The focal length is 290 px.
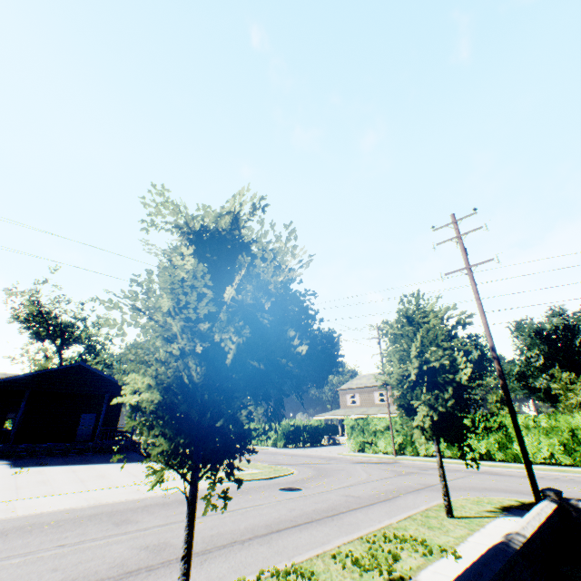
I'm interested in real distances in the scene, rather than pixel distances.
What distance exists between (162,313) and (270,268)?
204 cm

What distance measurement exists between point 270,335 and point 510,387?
7772 cm

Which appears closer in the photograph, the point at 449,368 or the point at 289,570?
the point at 289,570

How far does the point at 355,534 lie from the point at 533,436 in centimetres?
2125

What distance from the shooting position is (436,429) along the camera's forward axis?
909cm

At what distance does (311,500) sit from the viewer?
1130 centimetres

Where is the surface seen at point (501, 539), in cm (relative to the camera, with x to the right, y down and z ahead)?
(366, 432, 504)

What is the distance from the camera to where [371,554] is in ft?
20.6

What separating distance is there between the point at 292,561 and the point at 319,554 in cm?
77

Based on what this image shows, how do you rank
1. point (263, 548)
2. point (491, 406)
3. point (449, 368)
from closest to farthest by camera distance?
point (263, 548) → point (449, 368) → point (491, 406)

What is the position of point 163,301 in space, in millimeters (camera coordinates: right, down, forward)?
(-2144, 192, 4918)

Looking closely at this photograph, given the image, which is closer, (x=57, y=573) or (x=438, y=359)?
(x=57, y=573)

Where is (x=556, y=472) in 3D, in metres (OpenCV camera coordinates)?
(15.19, 10.38, 16.56)

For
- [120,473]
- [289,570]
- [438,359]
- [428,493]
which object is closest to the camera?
[289,570]

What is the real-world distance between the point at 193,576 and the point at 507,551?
224 inches

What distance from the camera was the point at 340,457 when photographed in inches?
1009

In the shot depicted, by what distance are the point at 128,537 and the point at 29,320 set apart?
5441cm

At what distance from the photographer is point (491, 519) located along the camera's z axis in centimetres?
855

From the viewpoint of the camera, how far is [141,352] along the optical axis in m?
4.93

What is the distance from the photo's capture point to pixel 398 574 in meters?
5.50

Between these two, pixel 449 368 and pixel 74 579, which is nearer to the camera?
pixel 74 579

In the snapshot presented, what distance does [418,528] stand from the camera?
25.8 ft

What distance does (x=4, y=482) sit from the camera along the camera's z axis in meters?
13.9
